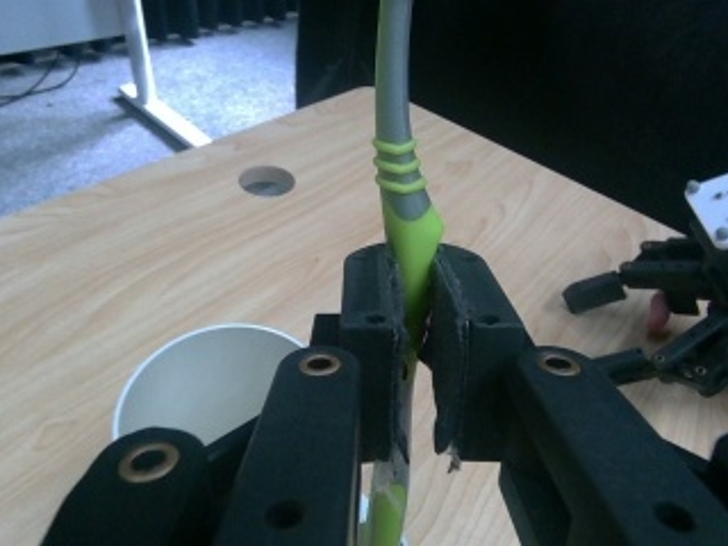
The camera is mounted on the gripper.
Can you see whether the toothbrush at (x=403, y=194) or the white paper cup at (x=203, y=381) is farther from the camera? white paper cup
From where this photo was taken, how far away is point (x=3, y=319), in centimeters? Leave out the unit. 30.2
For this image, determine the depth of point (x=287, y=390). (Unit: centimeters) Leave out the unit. 6.7
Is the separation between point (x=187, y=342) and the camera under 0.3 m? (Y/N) Y
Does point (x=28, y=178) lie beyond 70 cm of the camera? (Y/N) Y
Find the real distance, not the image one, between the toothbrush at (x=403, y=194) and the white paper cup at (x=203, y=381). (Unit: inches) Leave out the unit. 5.9
